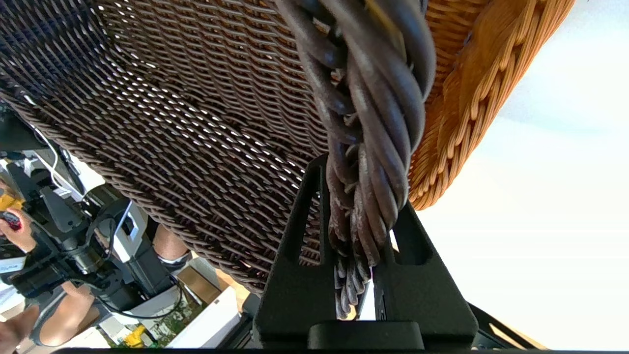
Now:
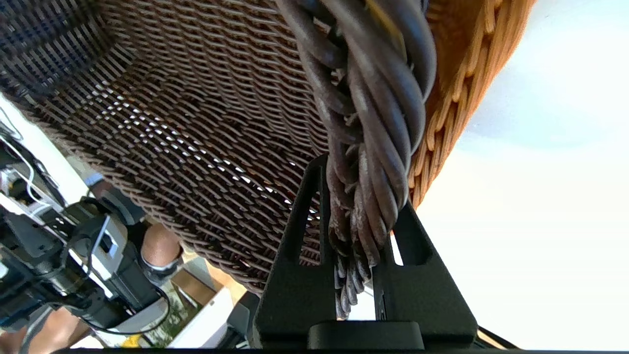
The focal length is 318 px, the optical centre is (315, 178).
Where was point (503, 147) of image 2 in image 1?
[524, 138]
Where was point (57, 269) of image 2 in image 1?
[81, 246]
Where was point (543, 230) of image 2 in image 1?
[561, 224]
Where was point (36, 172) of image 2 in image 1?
[60, 159]
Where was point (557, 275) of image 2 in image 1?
[574, 270]
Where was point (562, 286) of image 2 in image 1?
[579, 282]
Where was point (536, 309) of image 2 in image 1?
[551, 306]
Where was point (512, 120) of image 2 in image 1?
[535, 111]
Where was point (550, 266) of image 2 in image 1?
[567, 261]
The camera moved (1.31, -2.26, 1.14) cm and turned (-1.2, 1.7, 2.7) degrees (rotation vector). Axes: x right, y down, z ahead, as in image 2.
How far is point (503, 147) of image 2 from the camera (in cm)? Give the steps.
In image 1: (524, 138)
Lens distortion: small
With the camera's turn undone = (524, 138) rotated by (1.2, -1.7, -2.7) degrees = (509, 123)
Parallax in y = 123 - 147 = -24 px
Pixels from centre = 123 - 178 = -55 px
Depth = (focal length × move down - pixels from centre × move ahead) / parallax = (318 × (-2.26) - (-55) × 1.14) / (-24) = (-718.68 - (-62.7)) / (-24) = -655.98 / (-24) = 27.3 cm
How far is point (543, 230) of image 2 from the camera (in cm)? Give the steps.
In image 1: (561, 224)
Lens distortion: small
With the camera's turn undone = (561, 224) rotated by (1.2, -1.7, -2.7) degrees = (547, 205)
Parallax in y = 205 - 230 = -25 px
Pixels from centre = 205 - 178 = 27 px
Depth = (focal length × move down - pixels from centre × move ahead) / parallax = (318 × (-2.26) - 27 × 1.14) / (-25) = (-718.68 - 30.78) / (-25) = -749.46 / (-25) = 30.0 cm
